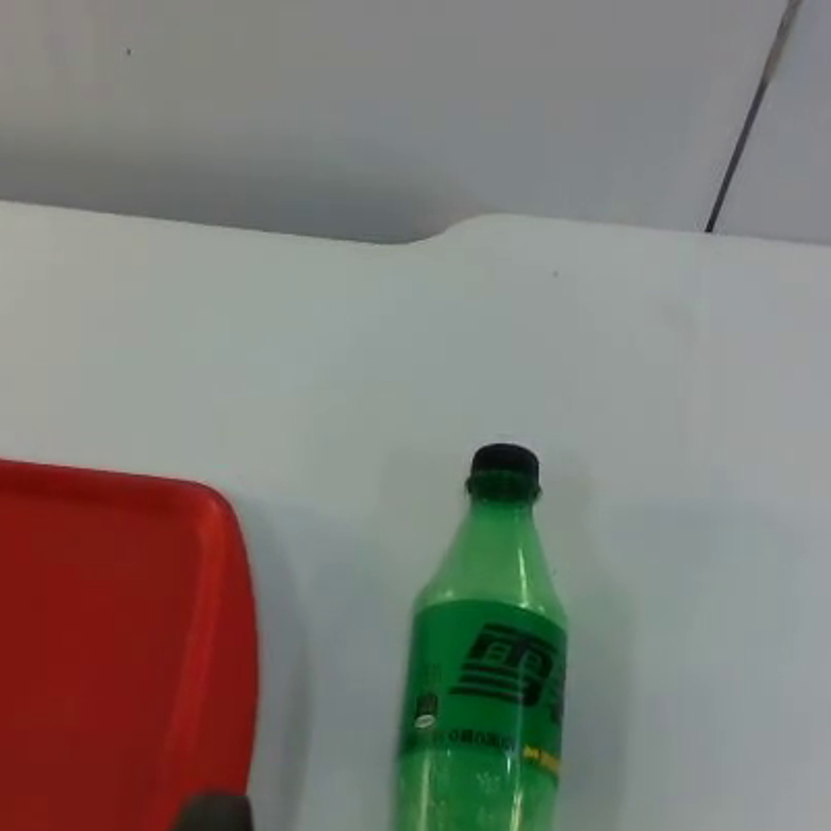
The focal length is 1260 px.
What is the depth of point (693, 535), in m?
0.557
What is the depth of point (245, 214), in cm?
68.3
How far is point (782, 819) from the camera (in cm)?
49.4
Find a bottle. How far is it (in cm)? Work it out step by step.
Position in the image: (481, 726)
Edges: (403, 716), (560, 726)
Size in pixels = √((560 − 403)² + (726 − 716)²) = 157 px
True size ≈ 5.8 cm
Distance from the camera = focal length × true size ÷ size in pixels = 1260 × 5.8 ÷ 157 = 46.5 cm
